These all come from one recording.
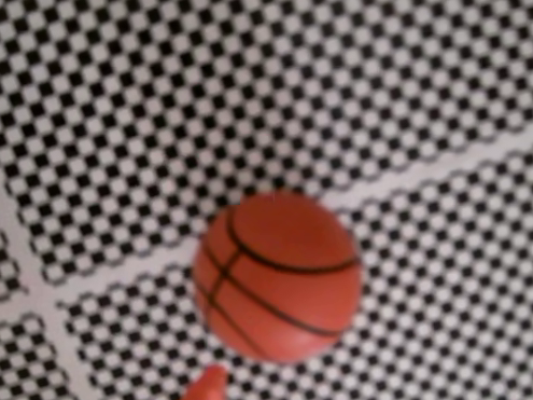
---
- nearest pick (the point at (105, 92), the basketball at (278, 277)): The basketball at (278, 277)
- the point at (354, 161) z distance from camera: 16 cm
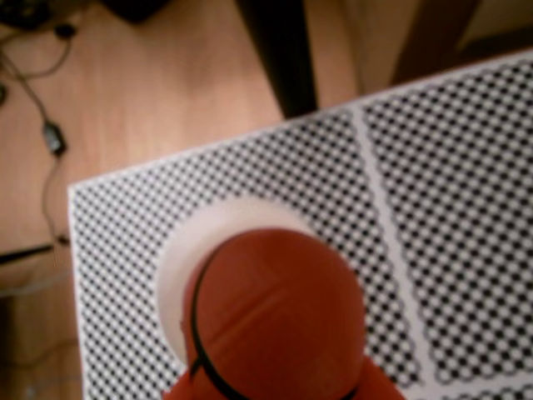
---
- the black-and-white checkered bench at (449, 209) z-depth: 21 cm
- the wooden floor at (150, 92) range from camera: 96 cm
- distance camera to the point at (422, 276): 21 cm
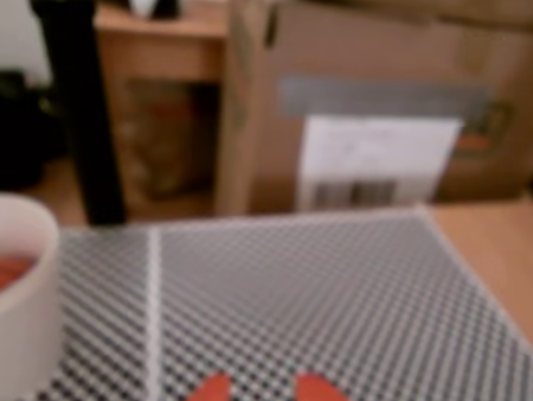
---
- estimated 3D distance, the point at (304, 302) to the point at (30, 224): 19 cm
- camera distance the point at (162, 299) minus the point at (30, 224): 6 cm
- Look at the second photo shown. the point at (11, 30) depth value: 117 cm
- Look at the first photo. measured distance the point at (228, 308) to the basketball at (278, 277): 2 cm
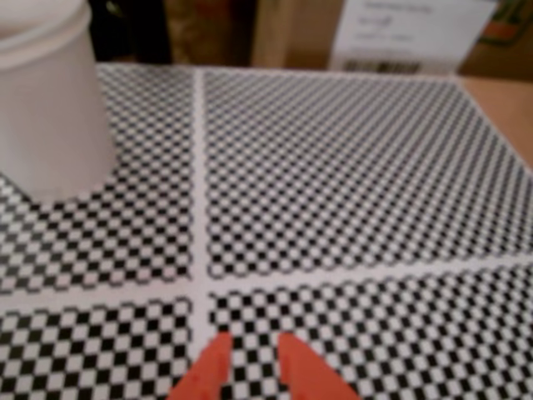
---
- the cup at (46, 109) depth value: 12 cm
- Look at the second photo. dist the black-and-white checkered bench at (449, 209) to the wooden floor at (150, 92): 98 cm
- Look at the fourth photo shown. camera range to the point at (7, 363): 12 cm
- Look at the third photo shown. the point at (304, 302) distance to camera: 32 cm
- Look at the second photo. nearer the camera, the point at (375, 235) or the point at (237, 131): The point at (375, 235)
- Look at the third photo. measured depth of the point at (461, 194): 59 cm
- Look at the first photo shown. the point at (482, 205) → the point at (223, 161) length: 12 cm
